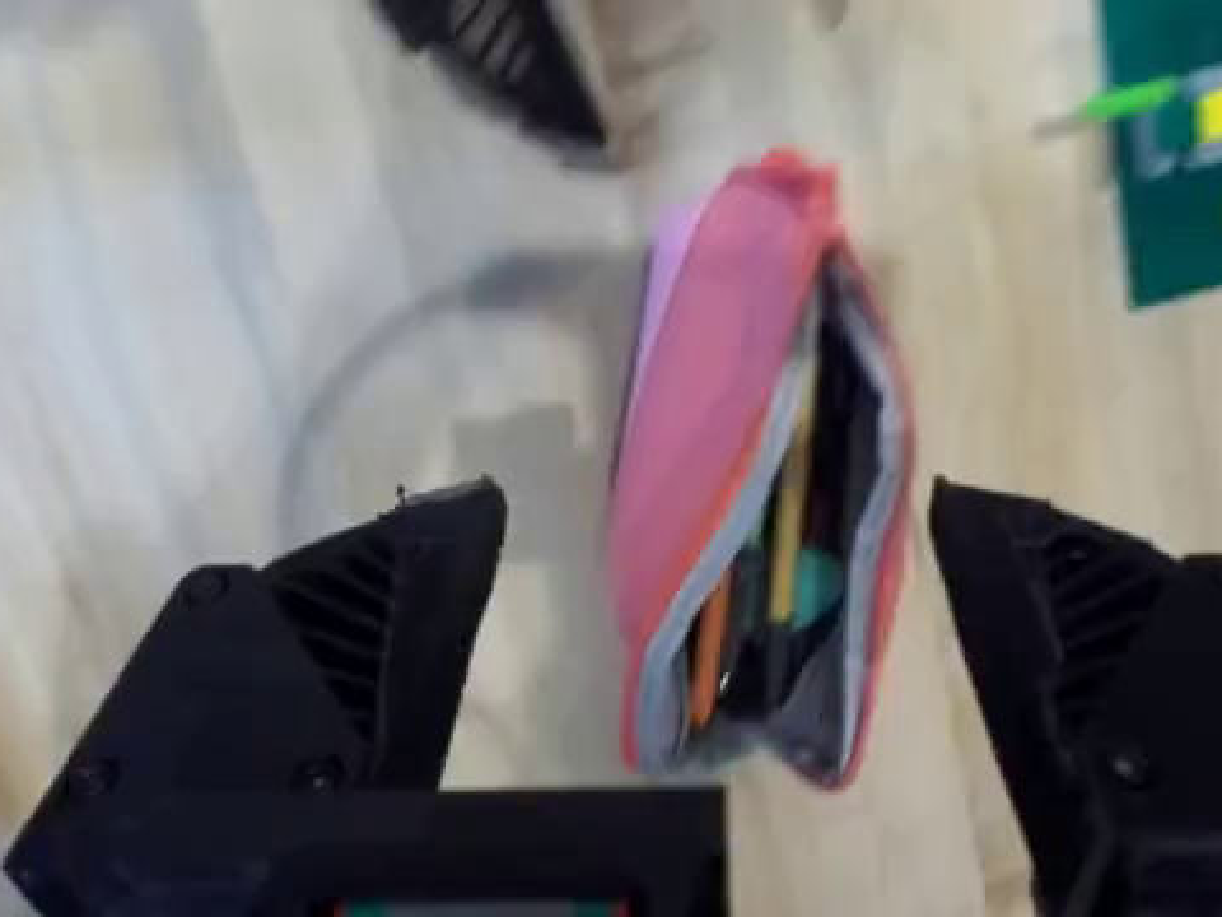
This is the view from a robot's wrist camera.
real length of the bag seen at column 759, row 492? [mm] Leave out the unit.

240

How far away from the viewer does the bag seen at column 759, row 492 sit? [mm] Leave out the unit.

299

